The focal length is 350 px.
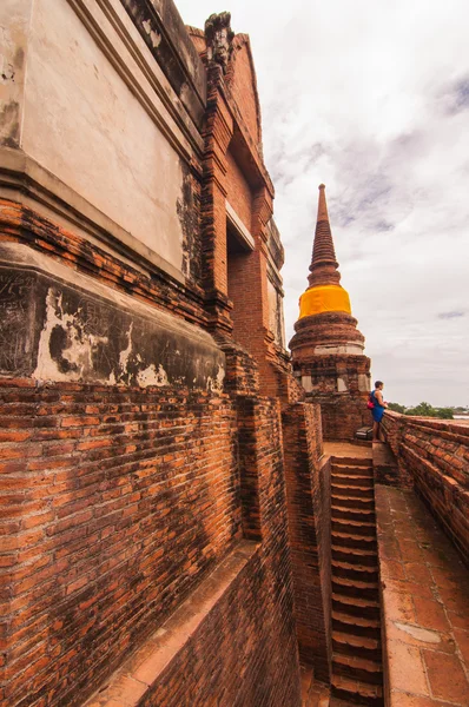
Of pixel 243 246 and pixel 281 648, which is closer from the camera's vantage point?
pixel 281 648

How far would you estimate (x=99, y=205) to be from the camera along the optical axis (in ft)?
8.61

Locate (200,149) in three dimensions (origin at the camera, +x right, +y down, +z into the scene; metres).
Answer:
(-0.42, -2.54, 4.29)

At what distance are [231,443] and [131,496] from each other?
5.16ft

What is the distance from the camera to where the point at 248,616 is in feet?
9.88

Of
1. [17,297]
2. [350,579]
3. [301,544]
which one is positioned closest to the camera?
[17,297]

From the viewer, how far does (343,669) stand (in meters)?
5.19

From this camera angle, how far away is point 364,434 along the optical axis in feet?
32.9

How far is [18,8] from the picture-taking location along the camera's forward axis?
2.09 m

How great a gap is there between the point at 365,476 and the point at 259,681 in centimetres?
524

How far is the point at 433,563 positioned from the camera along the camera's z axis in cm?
320

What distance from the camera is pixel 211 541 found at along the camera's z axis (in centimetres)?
295

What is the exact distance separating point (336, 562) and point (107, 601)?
5751 mm

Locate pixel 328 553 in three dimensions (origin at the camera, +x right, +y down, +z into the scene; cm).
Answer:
(169, 359, 621)

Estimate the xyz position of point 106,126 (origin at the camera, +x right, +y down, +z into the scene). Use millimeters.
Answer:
(-1030, -1828, 2781)

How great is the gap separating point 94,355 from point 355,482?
7131 mm

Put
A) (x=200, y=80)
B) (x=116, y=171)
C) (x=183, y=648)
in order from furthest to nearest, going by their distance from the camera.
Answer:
(x=200, y=80), (x=116, y=171), (x=183, y=648)

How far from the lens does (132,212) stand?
300cm

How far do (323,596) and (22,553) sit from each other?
17.0 feet

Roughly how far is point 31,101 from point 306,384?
11.1m

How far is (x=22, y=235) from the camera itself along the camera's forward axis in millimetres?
1886

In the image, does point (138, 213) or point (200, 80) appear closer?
point (138, 213)

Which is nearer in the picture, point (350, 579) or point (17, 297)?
point (17, 297)
